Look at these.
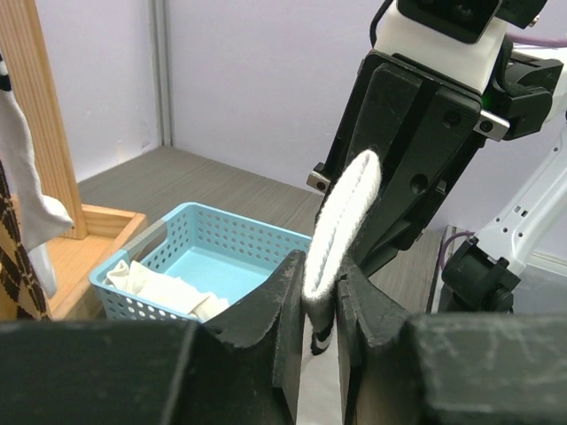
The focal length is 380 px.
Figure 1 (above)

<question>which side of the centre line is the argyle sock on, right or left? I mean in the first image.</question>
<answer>left</answer>
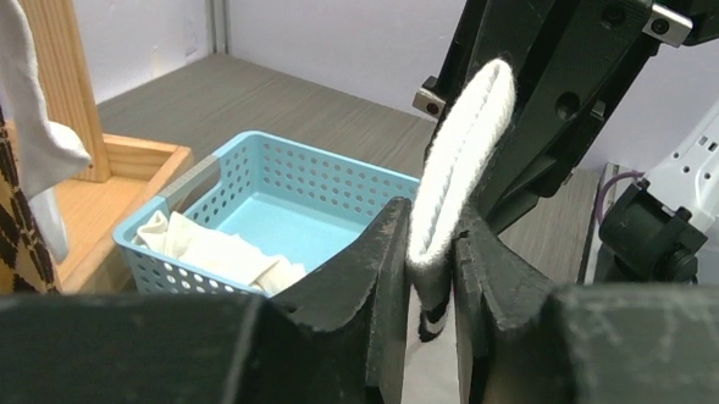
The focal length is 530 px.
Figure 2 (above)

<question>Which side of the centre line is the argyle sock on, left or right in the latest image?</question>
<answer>left</answer>
